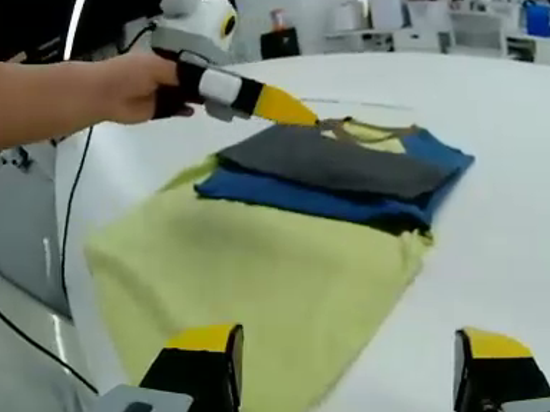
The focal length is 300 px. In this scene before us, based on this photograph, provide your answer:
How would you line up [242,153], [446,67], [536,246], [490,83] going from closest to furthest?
[536,246], [242,153], [490,83], [446,67]

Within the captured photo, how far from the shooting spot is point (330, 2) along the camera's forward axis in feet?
8.611

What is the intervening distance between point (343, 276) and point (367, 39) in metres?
2.722

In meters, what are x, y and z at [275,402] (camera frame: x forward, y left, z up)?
(0.150, 0.006, -0.114)

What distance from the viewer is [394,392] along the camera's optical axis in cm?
13.5

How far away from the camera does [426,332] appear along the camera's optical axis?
0.517 ft

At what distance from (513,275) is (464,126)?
0.928 ft

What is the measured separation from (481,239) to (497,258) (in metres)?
0.023

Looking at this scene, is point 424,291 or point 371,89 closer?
point 424,291

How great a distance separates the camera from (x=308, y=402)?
14.5 centimetres

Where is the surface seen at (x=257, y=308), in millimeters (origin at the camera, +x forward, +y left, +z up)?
(215, 15, -75)

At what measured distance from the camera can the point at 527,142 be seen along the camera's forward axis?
0.942ft

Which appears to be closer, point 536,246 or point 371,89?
point 536,246

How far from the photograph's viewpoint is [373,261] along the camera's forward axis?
0.721 ft

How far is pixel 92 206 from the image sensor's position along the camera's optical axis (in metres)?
0.462

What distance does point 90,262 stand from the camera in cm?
32.4

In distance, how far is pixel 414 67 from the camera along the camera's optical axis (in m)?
0.722

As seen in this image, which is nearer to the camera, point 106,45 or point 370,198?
point 370,198

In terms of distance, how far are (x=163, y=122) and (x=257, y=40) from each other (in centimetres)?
276.6

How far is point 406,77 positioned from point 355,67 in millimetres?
248

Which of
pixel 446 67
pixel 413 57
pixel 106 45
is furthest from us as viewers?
pixel 106 45

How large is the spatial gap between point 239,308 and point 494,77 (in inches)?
28.79

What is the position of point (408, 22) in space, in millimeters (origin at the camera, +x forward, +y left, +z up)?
(2013, -1053, 1552)
